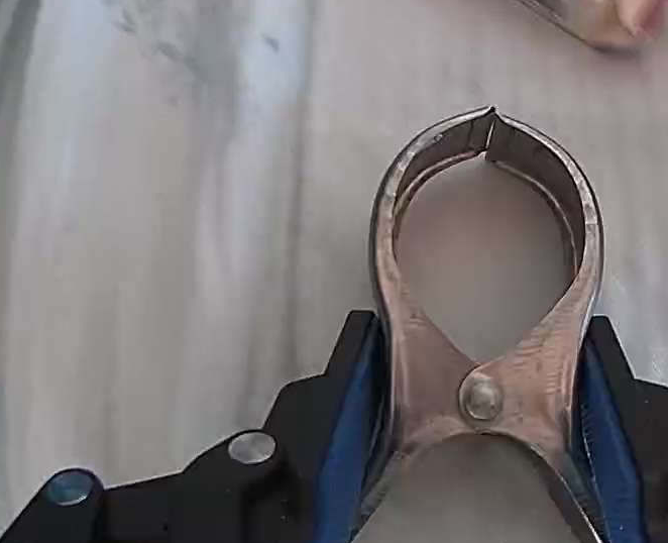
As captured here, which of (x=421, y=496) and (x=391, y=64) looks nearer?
(x=421, y=496)

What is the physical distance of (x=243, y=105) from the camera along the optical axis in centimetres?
14.9

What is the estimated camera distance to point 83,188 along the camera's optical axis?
15.3 cm

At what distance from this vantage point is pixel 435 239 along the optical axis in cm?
13.3

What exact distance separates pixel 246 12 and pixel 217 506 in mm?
128

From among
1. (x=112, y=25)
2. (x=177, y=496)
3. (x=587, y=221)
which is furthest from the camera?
(x=112, y=25)

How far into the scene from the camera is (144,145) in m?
0.153

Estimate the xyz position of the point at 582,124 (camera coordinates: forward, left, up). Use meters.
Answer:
(0.131, -0.057, 0.033)

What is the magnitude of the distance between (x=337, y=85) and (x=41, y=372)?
105 mm

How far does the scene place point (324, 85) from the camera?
0.485 ft

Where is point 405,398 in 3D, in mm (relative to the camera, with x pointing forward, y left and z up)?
(109, -12, -23)

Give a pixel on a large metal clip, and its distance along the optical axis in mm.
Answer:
(487,287), 129 mm

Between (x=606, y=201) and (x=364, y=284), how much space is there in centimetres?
5.6

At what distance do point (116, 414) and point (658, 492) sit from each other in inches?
4.52

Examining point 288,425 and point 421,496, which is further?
point 421,496

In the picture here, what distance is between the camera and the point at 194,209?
0.145m

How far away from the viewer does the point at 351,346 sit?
0.106 metres

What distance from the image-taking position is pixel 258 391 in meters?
0.132
